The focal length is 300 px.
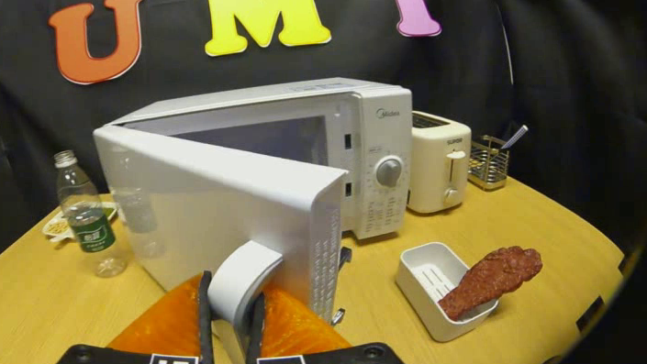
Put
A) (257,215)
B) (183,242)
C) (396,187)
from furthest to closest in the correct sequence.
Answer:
(396,187) > (183,242) > (257,215)

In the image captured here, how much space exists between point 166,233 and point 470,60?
109.6 cm

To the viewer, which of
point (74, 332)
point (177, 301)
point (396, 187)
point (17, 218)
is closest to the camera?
point (177, 301)

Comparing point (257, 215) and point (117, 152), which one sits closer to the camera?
point (257, 215)

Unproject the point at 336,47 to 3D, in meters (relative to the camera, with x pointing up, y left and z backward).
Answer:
(0.436, -0.060, -0.773)

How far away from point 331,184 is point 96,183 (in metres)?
0.83

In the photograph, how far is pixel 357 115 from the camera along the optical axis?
1.188ft

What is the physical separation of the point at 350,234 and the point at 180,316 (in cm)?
39.9

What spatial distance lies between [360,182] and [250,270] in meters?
0.30

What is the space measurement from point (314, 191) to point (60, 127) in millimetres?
853

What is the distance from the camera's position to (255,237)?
134 millimetres

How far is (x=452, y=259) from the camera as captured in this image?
13.87 inches

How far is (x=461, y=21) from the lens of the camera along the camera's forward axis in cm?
82.7

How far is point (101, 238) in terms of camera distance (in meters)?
0.32

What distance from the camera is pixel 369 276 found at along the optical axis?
383 mm

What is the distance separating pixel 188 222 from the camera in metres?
0.17

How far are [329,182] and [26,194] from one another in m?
0.98

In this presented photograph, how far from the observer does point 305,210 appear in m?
0.11

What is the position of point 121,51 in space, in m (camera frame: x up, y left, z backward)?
(0.401, 0.520, -0.571)

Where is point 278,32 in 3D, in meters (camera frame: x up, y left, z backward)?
(0.472, 0.101, -0.715)

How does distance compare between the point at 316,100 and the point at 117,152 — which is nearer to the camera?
the point at 117,152

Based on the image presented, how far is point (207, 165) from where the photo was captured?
0.14 metres
